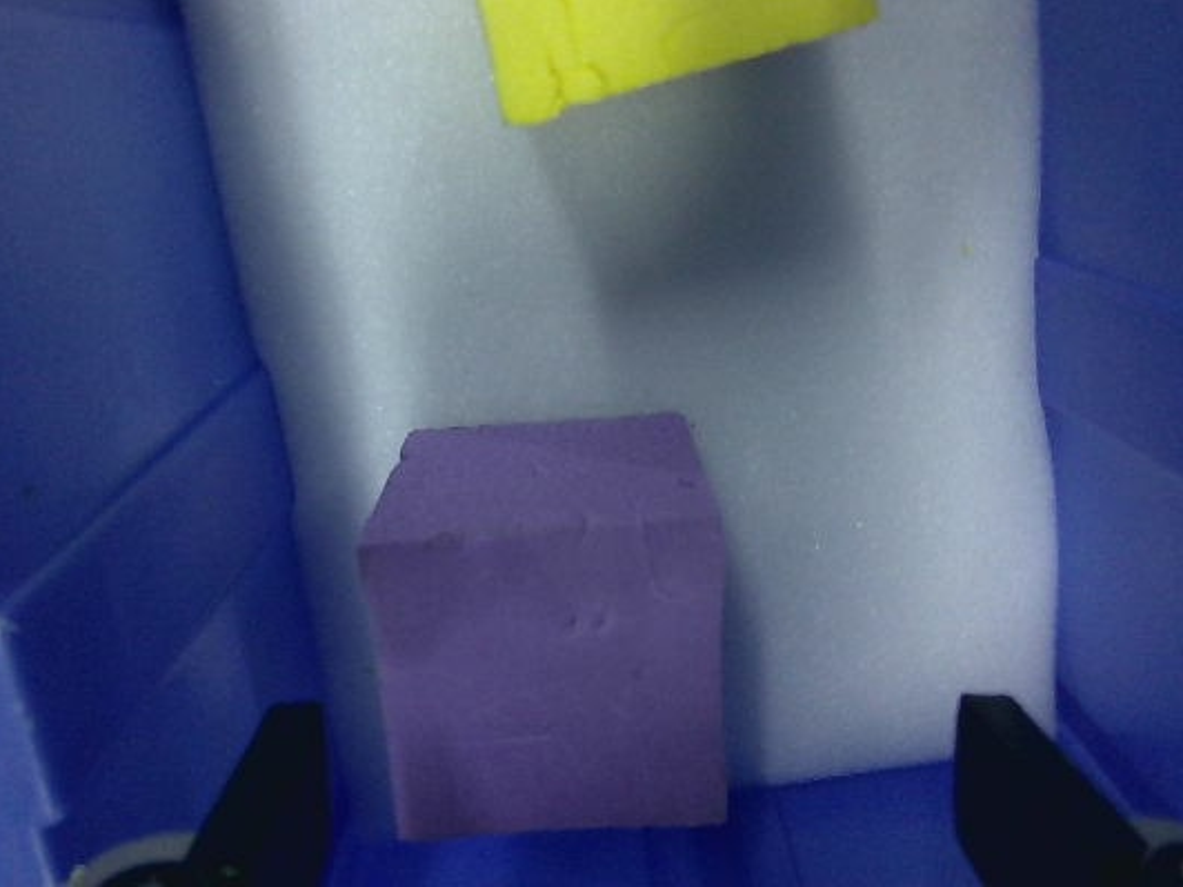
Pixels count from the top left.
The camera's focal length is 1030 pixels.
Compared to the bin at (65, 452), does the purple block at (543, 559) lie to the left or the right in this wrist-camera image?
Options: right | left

right

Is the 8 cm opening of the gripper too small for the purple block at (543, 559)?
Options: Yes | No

No

